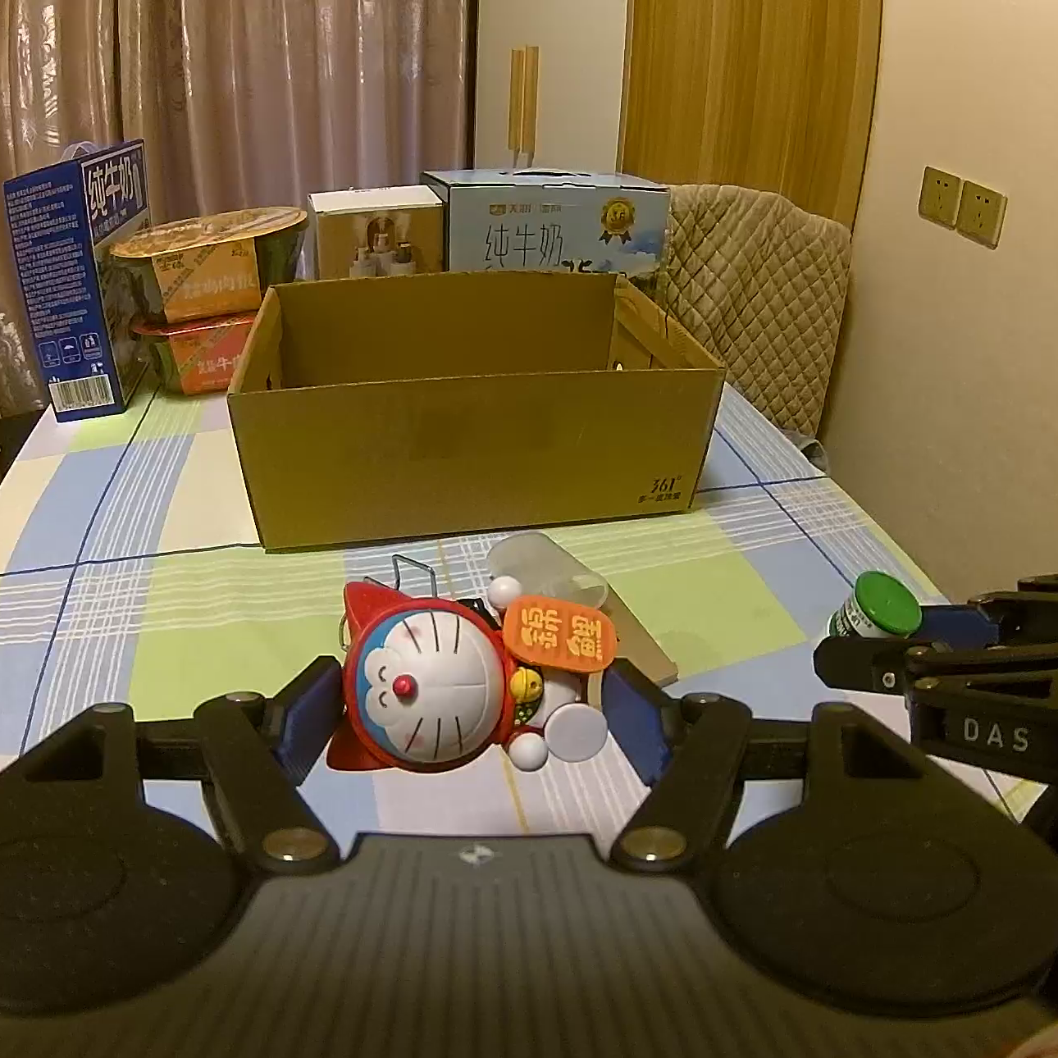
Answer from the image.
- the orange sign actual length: 3.0cm
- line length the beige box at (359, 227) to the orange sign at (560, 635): 53.4cm
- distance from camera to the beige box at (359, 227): 55.4cm
